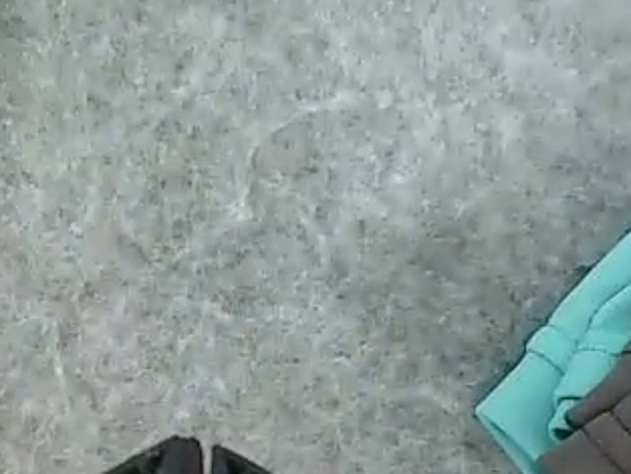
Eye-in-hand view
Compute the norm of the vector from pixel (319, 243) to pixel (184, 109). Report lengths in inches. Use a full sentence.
The distance separating pixel (319, 243) and pixel (184, 109) is roughly 1.7 in.
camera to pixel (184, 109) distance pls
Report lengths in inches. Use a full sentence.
The distance from the camera to pixel (184, 109) is 7.9 in.
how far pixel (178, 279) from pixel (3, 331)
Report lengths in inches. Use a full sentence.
The actual distance between pixel (178, 279) and pixel (3, 331) is close to 1.6 in.
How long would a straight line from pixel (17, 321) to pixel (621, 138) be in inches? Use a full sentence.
The segment joining pixel (17, 321) and pixel (621, 138) has a length of 5.7 in.
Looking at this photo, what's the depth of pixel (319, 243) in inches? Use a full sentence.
From the viewpoint of this photo, pixel (319, 243) is 8.3 in away.
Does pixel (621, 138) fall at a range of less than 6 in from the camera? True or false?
false
